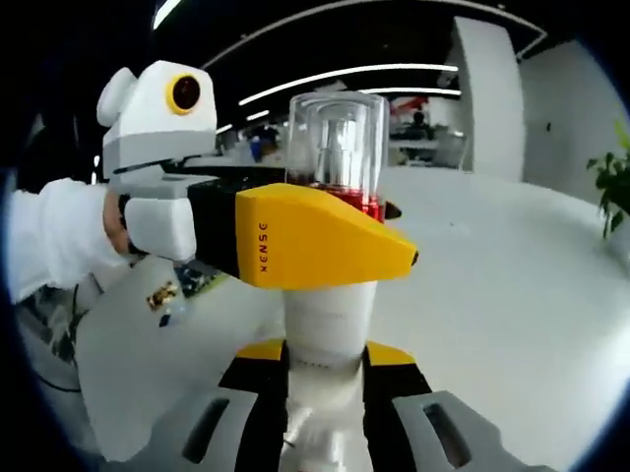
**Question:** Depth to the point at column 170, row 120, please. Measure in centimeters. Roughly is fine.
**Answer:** Roughly 7 centimeters

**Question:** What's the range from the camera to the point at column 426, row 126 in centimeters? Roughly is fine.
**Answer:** Roughly 307 centimeters

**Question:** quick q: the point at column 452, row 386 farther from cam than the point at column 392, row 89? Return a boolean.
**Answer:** False

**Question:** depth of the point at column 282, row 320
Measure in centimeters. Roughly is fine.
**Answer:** Roughly 22 centimeters

